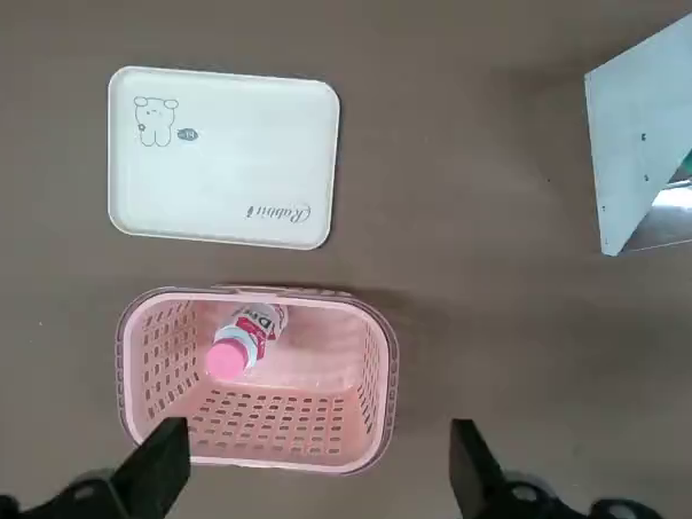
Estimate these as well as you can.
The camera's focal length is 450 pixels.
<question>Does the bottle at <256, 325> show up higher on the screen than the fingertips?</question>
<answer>yes</answer>
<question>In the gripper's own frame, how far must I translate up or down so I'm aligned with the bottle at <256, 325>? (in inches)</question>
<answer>down 1.6 in</answer>
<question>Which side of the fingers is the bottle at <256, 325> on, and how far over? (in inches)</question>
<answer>left 3.8 in</answer>
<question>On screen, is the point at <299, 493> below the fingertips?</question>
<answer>yes</answer>
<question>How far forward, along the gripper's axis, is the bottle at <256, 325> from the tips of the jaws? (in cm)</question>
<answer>approx. 33.4 cm</answer>
